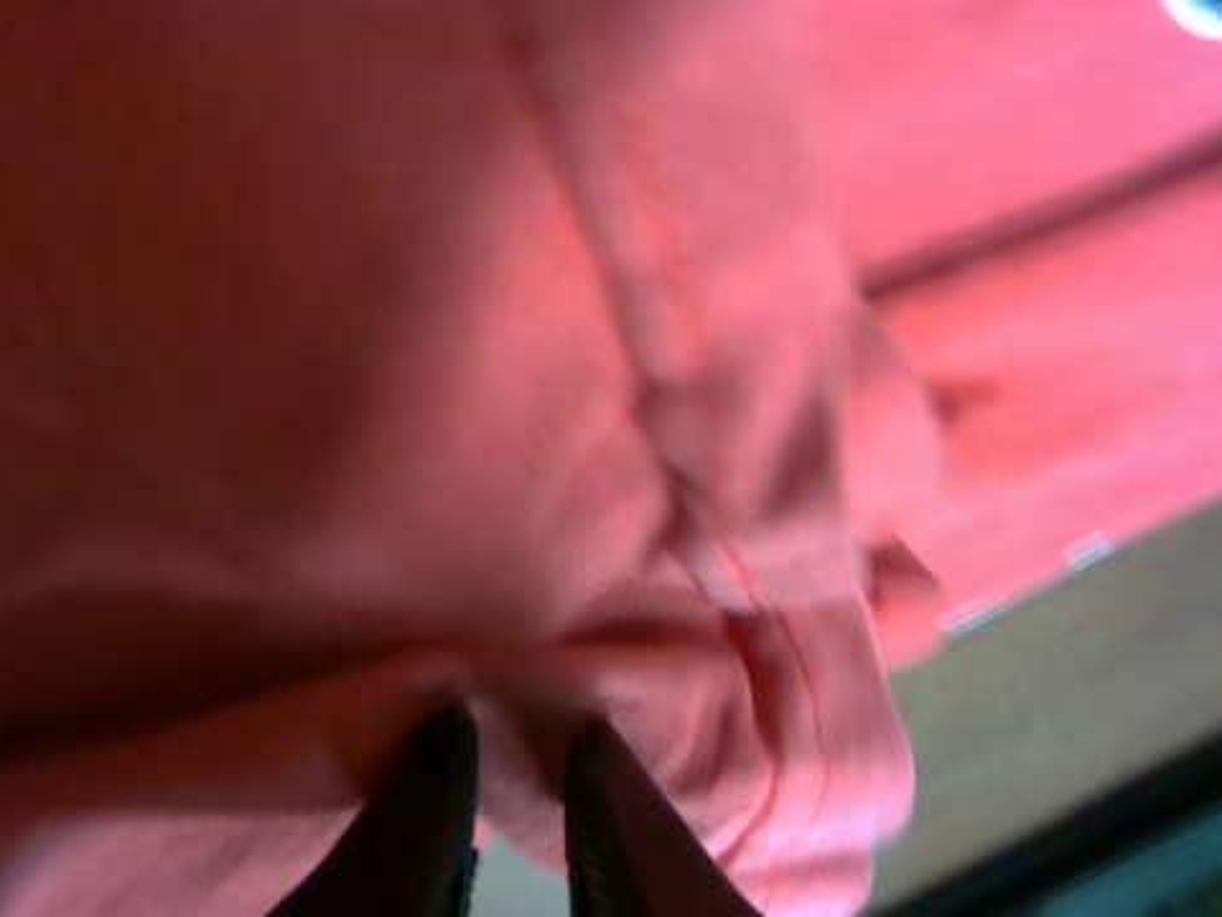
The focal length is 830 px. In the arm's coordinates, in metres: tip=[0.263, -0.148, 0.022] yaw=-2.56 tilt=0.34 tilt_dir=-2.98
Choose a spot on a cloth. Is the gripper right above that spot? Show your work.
Cloth: at (301, 355)
Where the gripper would land: (463, 601)
Gap right in the picture ≈ -0.016 m
Gap up in the picture ≈ 0.041 m
Picture right, in the arm's axes = (cos(yaw), sin(yaw)) = (cos(-2.56), sin(-2.56)) = (-0.836, -0.549)
Picture up, in the arm's axes = (-sin(yaw), cos(yaw)) = (0.549, -0.836)
Move = gap right × picture right + gap up × picture up = -0.016 × (-0.836, -0.549) + 0.041 × (0.549, -0.836) = (0.036, -0.025) m
Target = tip + move = (0.263, -0.148) + (0.036, -0.025) = (0.299, -0.173) m
Distance to move = √(0.036² + (-0.025)²) = 0.044 m
Lined up (within 0.02 m)? 0.044 ≥ 0.02, so no
